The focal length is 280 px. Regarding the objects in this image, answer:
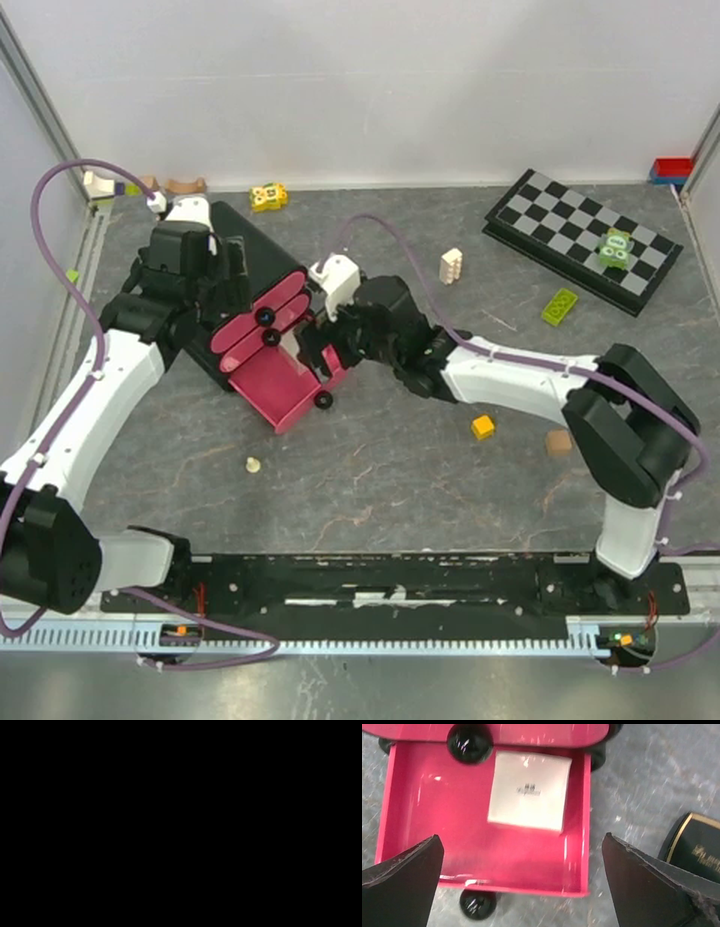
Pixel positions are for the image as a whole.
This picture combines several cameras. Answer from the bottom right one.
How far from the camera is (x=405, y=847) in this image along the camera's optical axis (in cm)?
25.5

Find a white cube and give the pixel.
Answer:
[529,790]

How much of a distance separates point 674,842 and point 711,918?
19.3 centimetres

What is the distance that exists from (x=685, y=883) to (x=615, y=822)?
18.2 centimetres

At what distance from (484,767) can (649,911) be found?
21.2 cm

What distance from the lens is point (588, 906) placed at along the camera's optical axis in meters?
0.255

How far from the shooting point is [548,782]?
21.3 cm

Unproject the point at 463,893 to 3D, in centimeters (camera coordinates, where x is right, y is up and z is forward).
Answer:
(-6.2, -5.5, 22.7)

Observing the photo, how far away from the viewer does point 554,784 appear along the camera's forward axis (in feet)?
0.698

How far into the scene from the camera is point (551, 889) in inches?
9.97

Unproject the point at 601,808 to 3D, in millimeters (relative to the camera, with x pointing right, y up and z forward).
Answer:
(57, 16, 270)

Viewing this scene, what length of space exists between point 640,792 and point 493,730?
155 millimetres

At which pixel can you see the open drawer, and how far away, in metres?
[412,816], 0.259 metres

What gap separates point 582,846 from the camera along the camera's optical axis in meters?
0.226

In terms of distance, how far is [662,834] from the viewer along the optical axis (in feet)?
0.869

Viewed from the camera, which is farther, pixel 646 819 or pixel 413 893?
pixel 646 819

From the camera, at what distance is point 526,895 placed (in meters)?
0.257

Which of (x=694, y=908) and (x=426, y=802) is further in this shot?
(x=426, y=802)

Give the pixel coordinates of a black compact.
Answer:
(710, 850)

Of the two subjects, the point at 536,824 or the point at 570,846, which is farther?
the point at 570,846
